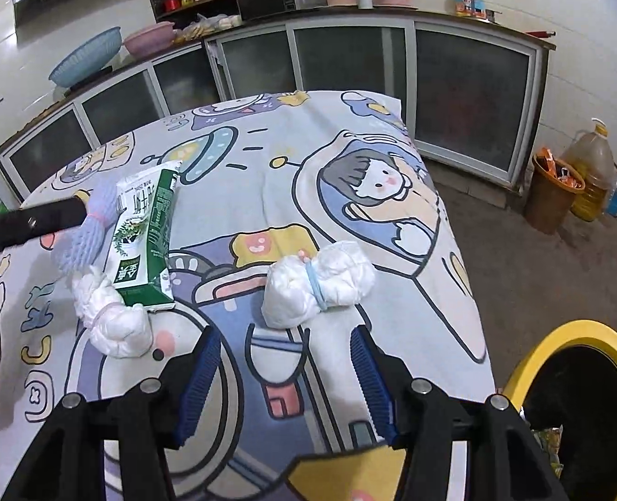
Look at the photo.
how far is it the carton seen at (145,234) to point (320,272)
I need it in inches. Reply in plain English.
It's about 6.3 inches.
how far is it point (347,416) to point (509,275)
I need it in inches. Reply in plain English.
It's about 36.7 inches.
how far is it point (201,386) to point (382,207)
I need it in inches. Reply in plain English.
It's about 8.5 inches.
